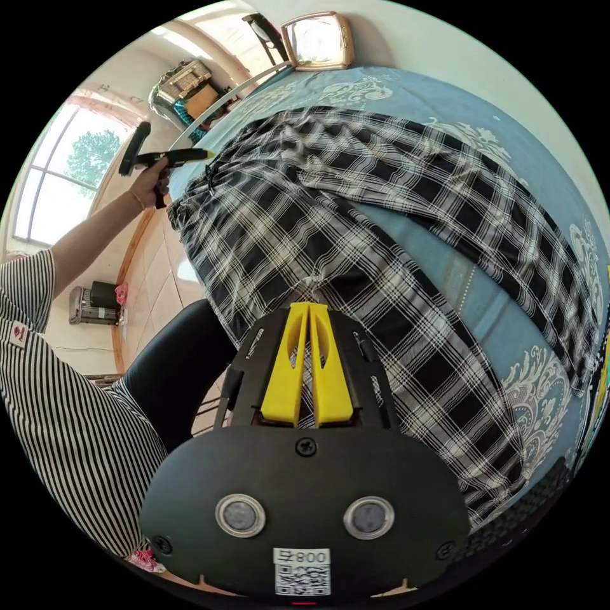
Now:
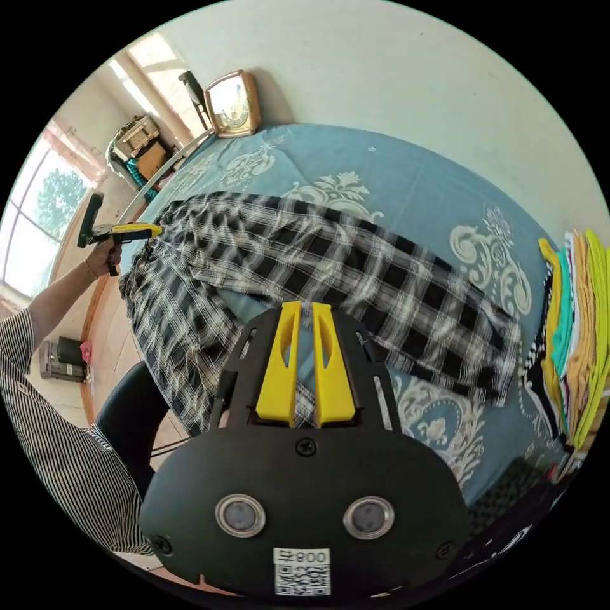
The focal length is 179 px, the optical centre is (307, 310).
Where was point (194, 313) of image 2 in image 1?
[307, 231]
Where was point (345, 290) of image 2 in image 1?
[516, 244]
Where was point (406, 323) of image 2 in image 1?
[555, 297]
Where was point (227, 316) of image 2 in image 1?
[378, 237]
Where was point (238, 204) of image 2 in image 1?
[360, 119]
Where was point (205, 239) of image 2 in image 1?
[315, 148]
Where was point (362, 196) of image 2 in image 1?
[506, 157]
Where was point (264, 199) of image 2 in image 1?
[401, 120]
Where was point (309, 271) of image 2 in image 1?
[481, 210]
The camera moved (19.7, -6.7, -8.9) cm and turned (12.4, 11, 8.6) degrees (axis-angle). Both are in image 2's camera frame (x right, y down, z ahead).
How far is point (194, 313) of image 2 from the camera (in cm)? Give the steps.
In image 1: (307, 231)
Lens distortion: too large to triangulate
Estimated depth ≈ 36.3 cm
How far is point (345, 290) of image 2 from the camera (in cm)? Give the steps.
In image 1: (516, 244)
Lens distortion: too large to triangulate
Estimated depth ≈ 30.3 cm
